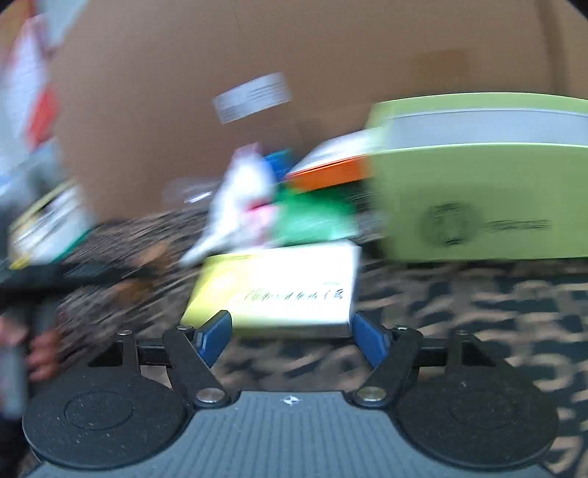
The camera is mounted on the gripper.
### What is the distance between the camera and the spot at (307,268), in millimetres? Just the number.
167

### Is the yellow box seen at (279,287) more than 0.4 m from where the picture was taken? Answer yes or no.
No.

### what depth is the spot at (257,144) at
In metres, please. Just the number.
0.328

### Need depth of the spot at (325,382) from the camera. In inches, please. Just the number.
5.4

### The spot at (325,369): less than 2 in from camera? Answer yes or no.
No.

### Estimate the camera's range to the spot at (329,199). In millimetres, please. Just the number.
236

